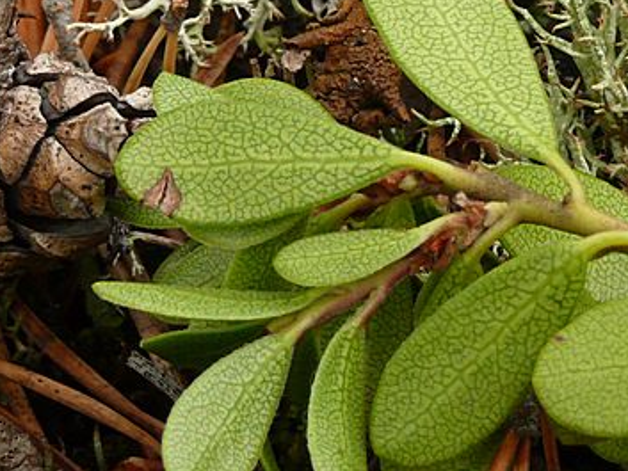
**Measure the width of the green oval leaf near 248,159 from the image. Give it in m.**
0.011

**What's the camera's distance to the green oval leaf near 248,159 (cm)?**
15.0

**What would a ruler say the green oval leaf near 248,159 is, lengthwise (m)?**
0.022

